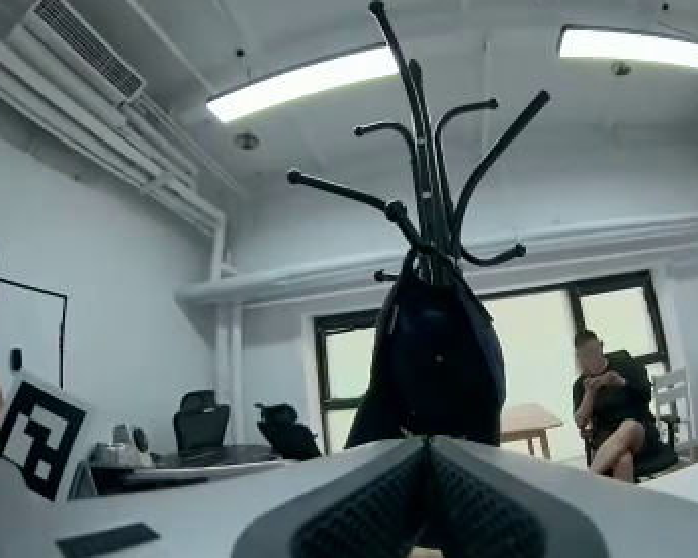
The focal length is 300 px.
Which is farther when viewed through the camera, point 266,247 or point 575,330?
point 266,247

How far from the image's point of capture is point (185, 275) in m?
3.041

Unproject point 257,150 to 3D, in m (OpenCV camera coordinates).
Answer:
(-0.945, -1.272, 3.034)

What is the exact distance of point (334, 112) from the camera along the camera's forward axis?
102.21 inches

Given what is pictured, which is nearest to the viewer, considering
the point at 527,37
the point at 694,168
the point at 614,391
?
the point at 614,391

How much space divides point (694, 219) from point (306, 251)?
3585 mm

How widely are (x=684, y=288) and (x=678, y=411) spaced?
1.209 metres

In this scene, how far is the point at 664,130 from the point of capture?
1948 millimetres

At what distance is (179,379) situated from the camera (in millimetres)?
2718

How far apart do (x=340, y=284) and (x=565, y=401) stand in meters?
2.390

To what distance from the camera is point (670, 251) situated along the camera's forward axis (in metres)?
1.863

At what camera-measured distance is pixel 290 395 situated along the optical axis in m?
2.893

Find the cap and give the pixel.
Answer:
(435,348)

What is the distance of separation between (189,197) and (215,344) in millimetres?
1481

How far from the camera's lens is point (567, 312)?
2.369m

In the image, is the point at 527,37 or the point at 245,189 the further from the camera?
the point at 245,189

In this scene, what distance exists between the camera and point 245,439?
2.867 metres

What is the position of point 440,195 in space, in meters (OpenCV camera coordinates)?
(0.122, -0.119, 0.404)
